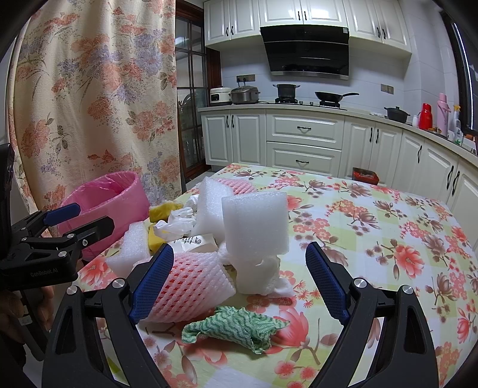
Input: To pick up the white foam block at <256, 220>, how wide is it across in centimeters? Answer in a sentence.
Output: For the white foam block at <256, 220>, the width is 6.8 cm.
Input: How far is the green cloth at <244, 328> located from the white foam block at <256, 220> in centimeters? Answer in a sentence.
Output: As the crow flies, the green cloth at <244, 328> to the white foam block at <256, 220> is 11.1 cm.
